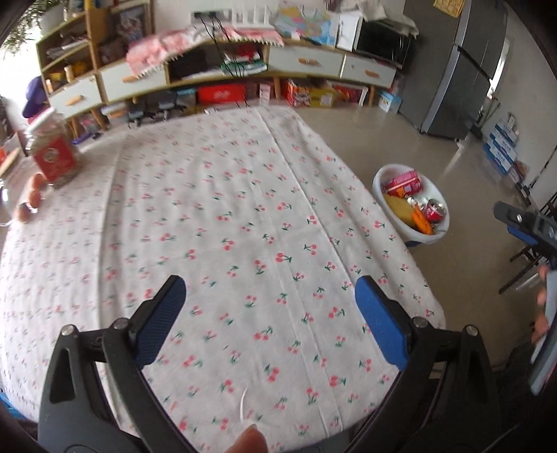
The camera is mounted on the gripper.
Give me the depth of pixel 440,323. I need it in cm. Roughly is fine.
That's 19 cm.
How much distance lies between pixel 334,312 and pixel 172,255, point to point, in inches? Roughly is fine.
Roughly 8 in.
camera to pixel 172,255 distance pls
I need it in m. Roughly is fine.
Somewhere near 0.23 m.
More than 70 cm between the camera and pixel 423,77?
Yes
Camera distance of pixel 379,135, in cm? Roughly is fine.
Its depth is about 107 cm.
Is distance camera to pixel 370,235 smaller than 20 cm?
No
